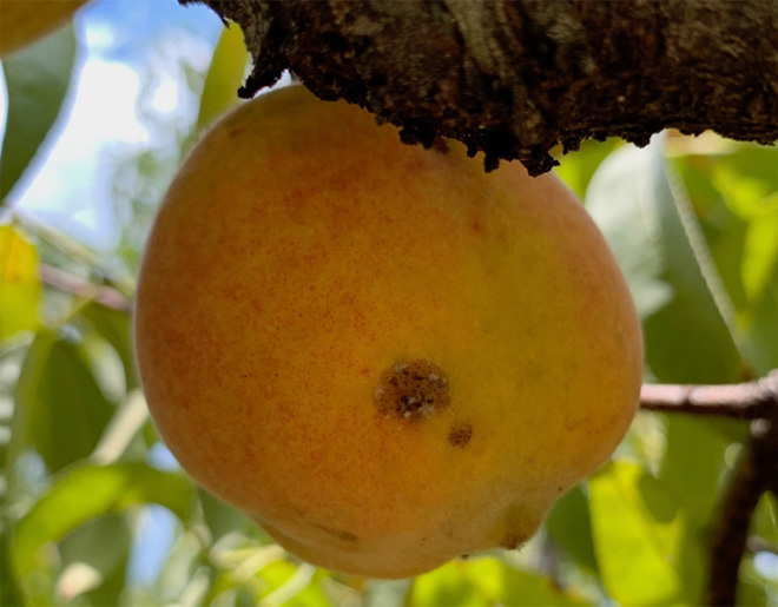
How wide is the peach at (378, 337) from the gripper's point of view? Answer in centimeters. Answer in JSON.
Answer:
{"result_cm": 6.6}
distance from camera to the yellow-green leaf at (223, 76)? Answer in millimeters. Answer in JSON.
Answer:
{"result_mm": 241}
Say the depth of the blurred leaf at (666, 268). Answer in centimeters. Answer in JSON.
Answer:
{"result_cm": 23.5}
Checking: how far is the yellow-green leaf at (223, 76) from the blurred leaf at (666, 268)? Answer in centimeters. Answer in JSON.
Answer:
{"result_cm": 8.5}
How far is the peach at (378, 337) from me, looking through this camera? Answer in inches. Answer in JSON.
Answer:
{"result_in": 6.7}
